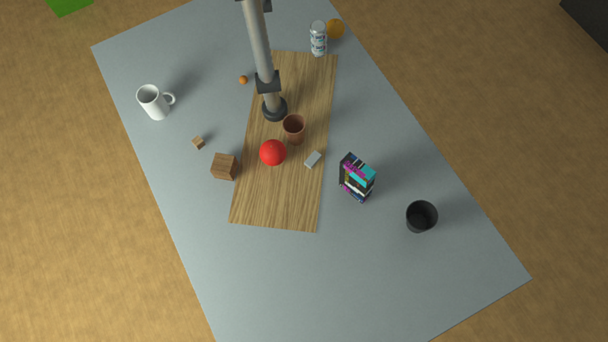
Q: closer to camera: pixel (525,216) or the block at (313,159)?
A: the block at (313,159)
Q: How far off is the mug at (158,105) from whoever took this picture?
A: 1.42 m
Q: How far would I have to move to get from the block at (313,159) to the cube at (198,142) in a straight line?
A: 0.37 m
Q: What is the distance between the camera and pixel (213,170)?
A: 1.34 m
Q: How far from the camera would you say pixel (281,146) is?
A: 1.35 m
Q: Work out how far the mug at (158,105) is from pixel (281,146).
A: 0.42 m
